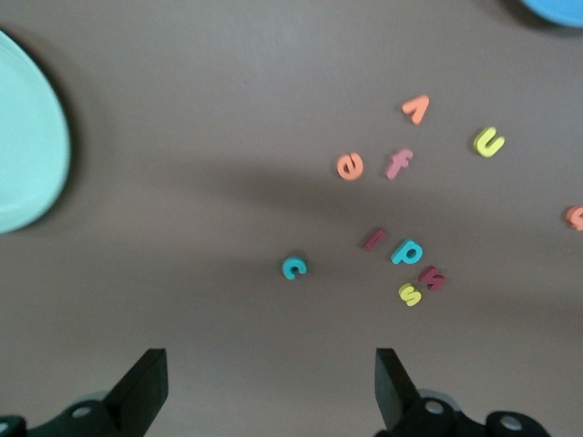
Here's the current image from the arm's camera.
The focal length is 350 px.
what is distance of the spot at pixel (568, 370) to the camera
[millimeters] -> 452mm.
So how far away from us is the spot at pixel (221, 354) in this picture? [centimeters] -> 41.8cm.
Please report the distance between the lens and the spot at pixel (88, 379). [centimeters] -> 42.1cm.
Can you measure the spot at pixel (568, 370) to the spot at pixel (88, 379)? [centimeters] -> 60.2cm.
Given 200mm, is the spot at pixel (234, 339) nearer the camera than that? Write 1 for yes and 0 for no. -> 0
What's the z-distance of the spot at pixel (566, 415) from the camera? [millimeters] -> 476mm.
